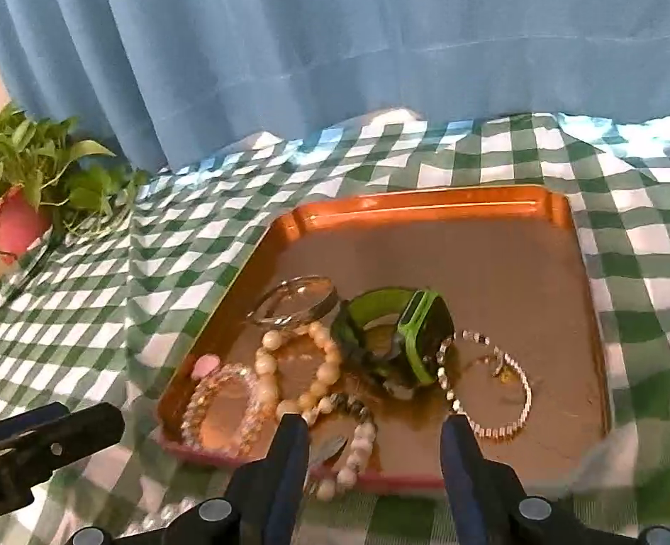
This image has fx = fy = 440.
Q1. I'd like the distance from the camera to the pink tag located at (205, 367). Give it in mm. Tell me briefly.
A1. Along the camera's viewing axis, the pink tag located at (205, 367) is 275mm out.

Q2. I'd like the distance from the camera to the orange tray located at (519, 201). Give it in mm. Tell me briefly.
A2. Along the camera's viewing axis, the orange tray located at (519, 201) is 323mm out.

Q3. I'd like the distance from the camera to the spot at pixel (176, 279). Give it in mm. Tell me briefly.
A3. Along the camera's viewing axis, the spot at pixel (176, 279) is 391mm out.

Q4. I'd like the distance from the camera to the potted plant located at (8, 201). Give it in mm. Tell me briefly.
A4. Along the camera's viewing axis, the potted plant located at (8, 201) is 547mm out.

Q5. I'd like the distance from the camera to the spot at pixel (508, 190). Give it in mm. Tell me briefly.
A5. Along the camera's viewing axis, the spot at pixel (508, 190) is 326mm out.

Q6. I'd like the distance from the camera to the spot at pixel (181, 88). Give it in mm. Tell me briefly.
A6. Along the camera's viewing axis, the spot at pixel (181, 88) is 578mm out.

